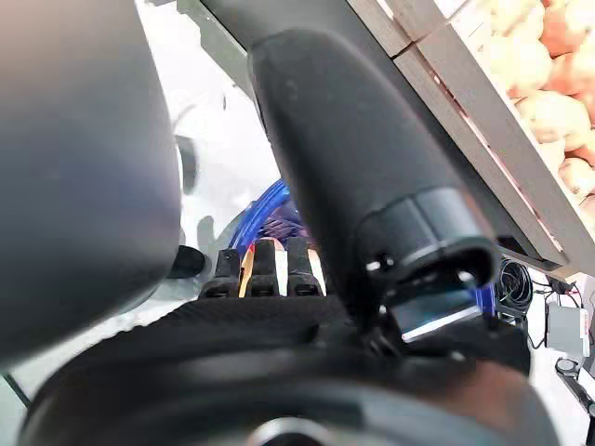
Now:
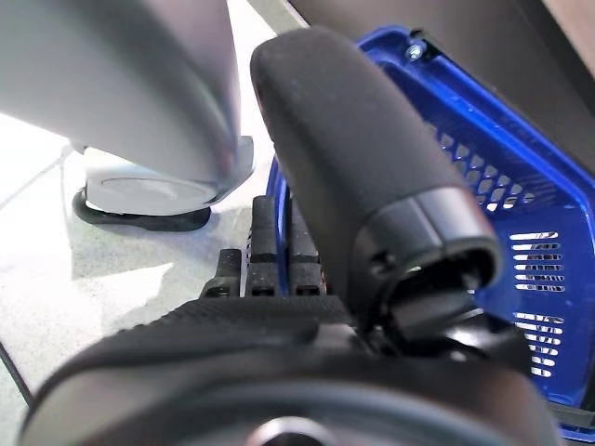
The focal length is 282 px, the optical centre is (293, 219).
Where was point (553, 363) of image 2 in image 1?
hidden
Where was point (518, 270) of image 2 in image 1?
hidden
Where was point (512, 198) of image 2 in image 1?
hidden
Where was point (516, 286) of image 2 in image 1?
hidden
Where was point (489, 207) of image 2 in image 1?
hidden
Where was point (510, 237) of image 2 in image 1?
hidden
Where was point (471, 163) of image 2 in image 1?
hidden
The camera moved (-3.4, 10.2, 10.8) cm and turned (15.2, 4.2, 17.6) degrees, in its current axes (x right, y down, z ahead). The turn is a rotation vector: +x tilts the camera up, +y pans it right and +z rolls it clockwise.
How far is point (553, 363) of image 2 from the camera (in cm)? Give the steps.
In image 1: hidden, so can't triangulate
Depth by eye: about 34.0 cm
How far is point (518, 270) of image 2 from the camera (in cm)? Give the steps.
In image 1: hidden, so can't triangulate
Depth by eye: about 42.7 cm
